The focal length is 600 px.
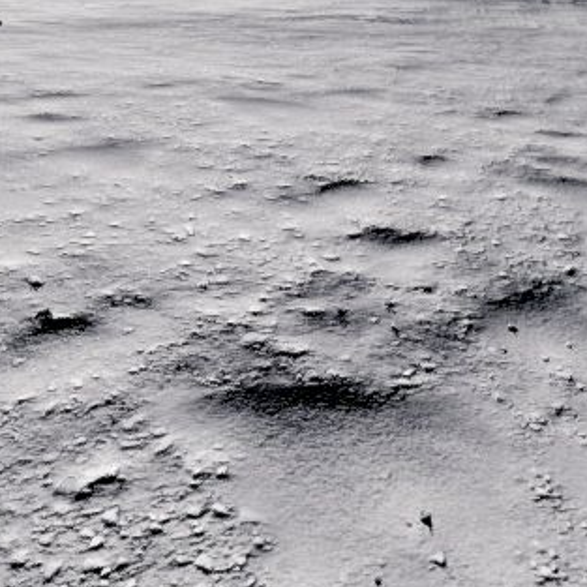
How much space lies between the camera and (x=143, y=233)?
4.35m

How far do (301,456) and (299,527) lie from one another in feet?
1.13

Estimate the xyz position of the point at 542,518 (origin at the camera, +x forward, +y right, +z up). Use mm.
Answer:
(2317, 998, -889)

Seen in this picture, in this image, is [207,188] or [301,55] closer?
[207,188]

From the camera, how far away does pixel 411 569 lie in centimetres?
213

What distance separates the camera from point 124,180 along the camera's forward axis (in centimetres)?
516

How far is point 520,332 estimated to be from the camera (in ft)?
11.3

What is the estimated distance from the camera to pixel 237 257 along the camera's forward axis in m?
4.10

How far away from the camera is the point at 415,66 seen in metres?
10.7

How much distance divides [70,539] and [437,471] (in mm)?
1395

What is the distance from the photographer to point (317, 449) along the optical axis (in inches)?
102

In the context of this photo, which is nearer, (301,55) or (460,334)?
(460,334)

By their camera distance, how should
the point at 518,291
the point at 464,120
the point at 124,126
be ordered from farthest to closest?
the point at 464,120
the point at 124,126
the point at 518,291

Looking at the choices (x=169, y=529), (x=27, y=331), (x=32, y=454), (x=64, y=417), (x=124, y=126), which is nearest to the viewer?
(x=169, y=529)

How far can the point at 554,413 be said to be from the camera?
2851mm

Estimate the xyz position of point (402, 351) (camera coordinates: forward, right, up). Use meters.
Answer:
(3.25, 0.61, -0.31)

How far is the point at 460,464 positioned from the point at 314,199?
2.95 metres

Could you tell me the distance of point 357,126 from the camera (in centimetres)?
701

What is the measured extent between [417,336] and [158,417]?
58.0 inches

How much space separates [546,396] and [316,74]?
794 centimetres

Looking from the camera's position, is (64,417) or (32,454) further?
(64,417)

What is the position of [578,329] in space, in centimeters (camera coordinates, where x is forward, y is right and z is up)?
(348, 175, -21)

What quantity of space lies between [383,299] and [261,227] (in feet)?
4.07
